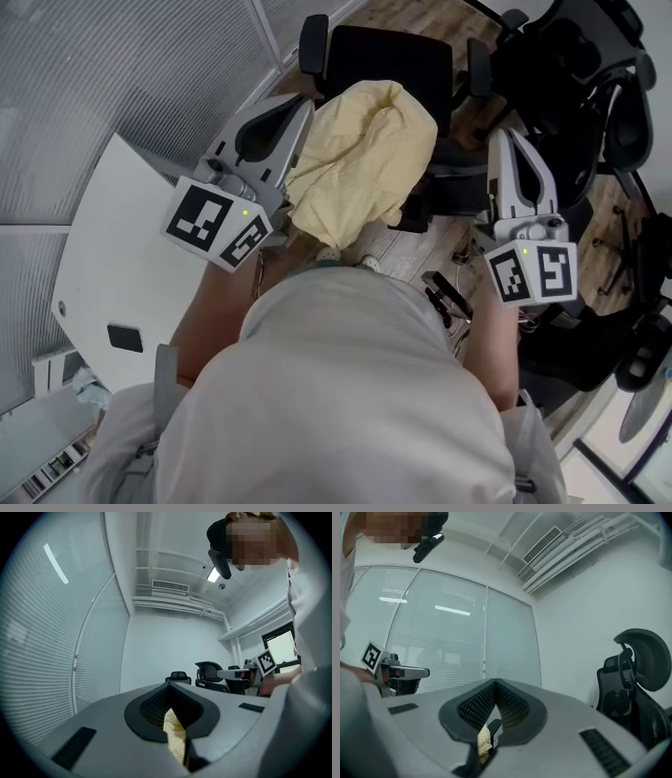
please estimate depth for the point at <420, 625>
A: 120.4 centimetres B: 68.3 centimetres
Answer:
B
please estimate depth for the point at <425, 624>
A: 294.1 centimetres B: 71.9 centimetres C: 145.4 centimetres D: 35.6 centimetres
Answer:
B
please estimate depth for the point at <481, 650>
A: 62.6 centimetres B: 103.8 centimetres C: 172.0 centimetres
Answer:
B
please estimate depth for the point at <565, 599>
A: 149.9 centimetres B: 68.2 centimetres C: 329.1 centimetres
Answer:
A
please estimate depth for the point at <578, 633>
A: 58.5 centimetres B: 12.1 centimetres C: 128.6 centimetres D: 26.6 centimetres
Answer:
C
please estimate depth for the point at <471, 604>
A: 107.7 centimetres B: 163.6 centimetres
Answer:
A
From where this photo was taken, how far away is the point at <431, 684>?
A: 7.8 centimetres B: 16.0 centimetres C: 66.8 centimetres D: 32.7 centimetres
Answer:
C
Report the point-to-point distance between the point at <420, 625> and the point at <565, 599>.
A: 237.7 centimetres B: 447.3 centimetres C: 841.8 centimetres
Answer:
A
